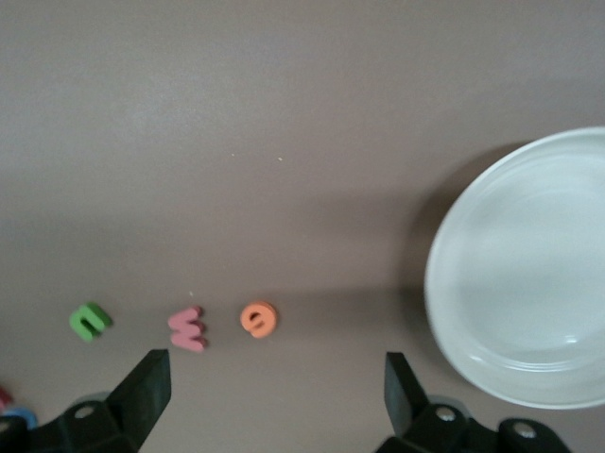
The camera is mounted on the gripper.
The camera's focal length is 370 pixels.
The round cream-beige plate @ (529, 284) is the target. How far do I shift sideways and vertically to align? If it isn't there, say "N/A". 17.7 centimeters to the right / 0.6 centimeters up
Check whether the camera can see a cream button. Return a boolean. false
